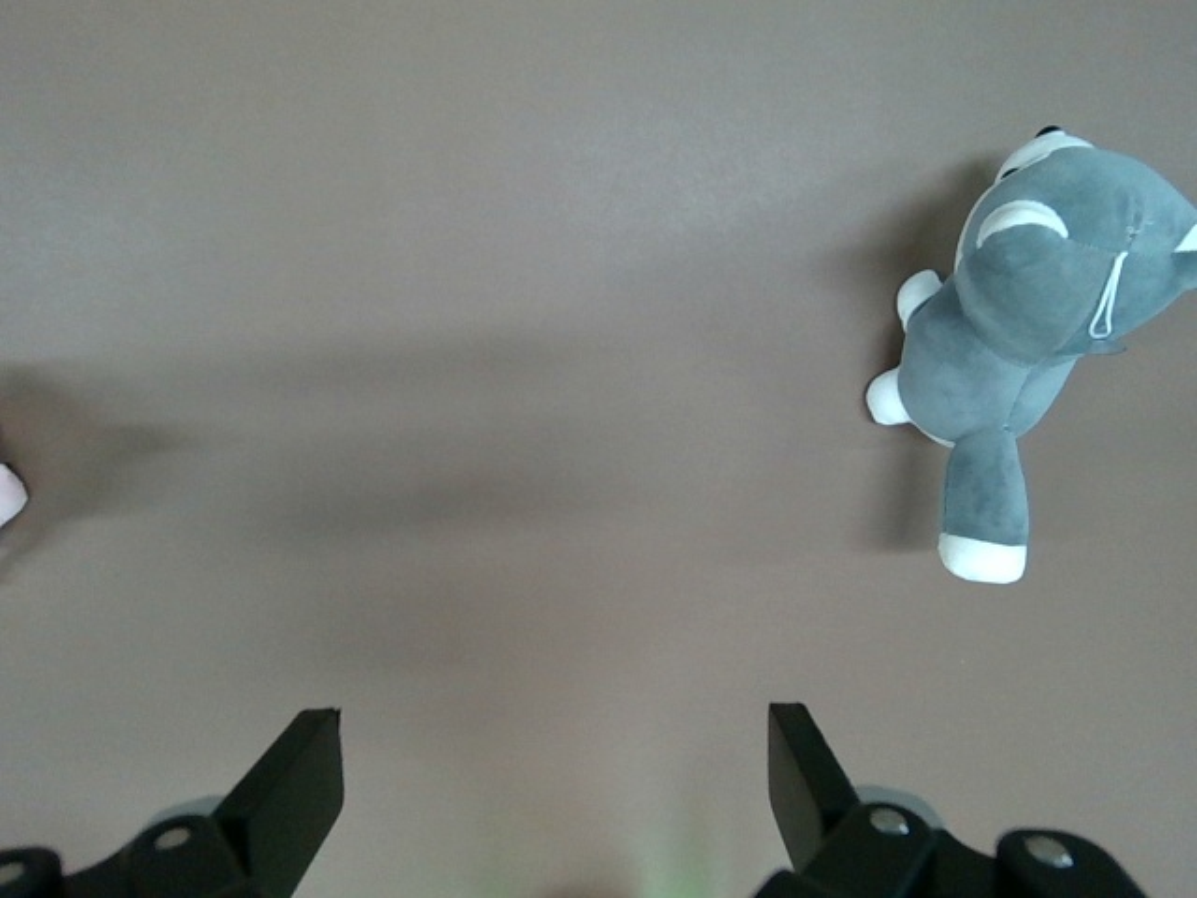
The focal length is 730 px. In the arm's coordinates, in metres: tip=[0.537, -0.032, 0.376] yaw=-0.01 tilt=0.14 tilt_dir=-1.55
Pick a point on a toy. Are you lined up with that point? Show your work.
Toy: at (1078, 244)
Where the gripper would land: (580, 403)
Error right in the image ≈ 0.254 m
Error up in the image ≈ 0.107 m
Image right, in the arm's axes = (cos(yaw), sin(yaw)) = (cos(-0.01), sin(-0.01)) = (1.000, -0.010)
Image up, in the arm's axes = (-sin(yaw), cos(yaw)) = (0.010, 1.000)
Move = error right · image right + error up · image up = 0.254 · (1.000, -0.010) + 0.107 · (0.010, 1.000) = (0.255, 0.104) m
Target = tip + move = (0.537, -0.032) + (0.255, 0.104) = (0.792, 0.072) m
Distance to move = √(0.255² + 0.104²) = 0.275 m
Lined up (within 0.02 m)? 0.275 ≥ 0.02, so no
